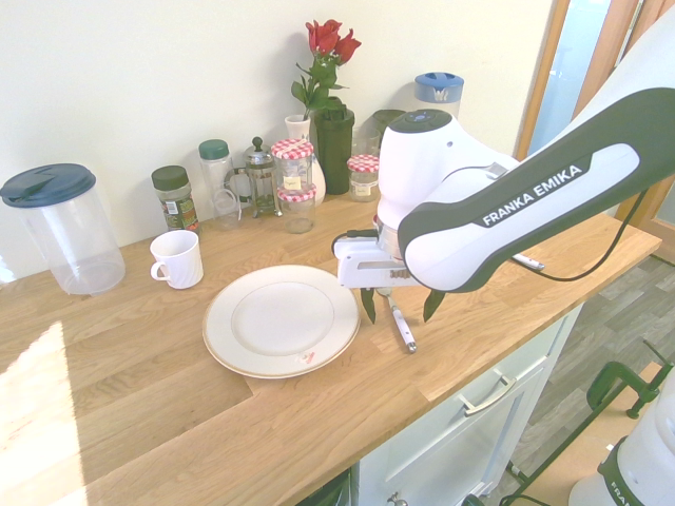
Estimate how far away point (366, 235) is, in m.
0.557
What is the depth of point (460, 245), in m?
0.365
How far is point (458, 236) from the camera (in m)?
0.364
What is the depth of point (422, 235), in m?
0.383
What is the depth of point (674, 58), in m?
0.260
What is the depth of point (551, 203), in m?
0.314
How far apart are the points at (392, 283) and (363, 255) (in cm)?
7.1
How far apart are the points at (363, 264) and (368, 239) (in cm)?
3.7
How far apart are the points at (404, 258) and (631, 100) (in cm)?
30.7
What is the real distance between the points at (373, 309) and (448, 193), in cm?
29.5
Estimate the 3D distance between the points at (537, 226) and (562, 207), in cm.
2.4
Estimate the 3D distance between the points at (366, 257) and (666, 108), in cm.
36.5
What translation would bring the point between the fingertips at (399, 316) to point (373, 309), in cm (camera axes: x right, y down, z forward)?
-4.5, -1.6, -3.0
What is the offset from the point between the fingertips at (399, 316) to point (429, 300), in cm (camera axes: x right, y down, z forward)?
4.1, -3.1, -4.5
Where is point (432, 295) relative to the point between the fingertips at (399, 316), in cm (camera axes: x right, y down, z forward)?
4.4, -4.0, -5.3
